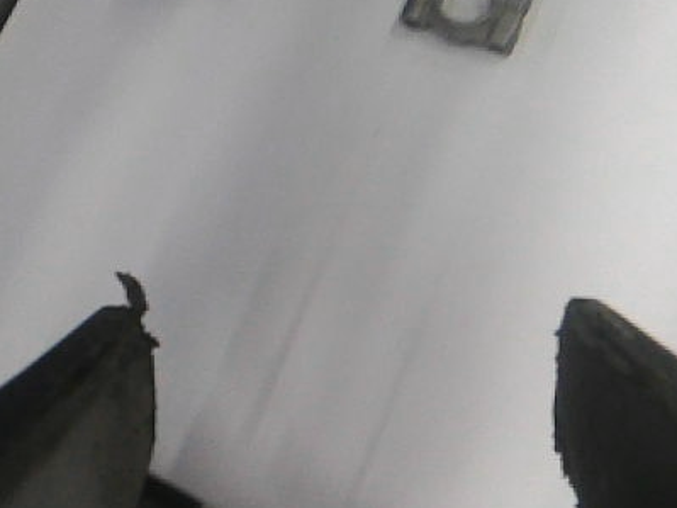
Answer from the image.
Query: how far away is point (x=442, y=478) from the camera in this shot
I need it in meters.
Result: Point (x=442, y=478) sits about 0.333 m away.
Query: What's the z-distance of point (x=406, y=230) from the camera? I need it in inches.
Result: Roughly 14.0 in.
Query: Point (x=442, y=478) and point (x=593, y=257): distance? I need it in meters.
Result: Around 0.105 m.
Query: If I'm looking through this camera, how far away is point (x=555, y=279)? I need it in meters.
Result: It's about 0.339 m away.
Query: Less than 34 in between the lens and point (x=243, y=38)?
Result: Yes.
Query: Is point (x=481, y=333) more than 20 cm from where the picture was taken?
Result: Yes.
